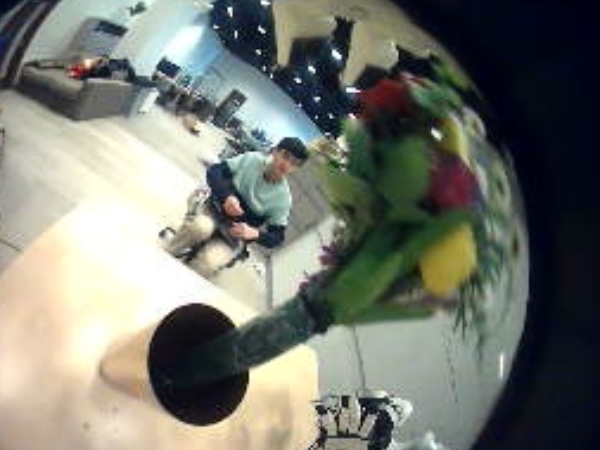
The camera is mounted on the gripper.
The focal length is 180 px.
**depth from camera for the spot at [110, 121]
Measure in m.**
Close to 1.357 m.

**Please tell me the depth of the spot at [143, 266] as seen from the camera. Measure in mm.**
306 mm.

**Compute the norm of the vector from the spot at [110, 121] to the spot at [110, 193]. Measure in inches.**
Approximately 64.2 in.

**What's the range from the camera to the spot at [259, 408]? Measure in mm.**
It's about 372 mm away.

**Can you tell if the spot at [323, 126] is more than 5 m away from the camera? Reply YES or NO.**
YES

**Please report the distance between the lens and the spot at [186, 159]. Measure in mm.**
It's about 2464 mm away.

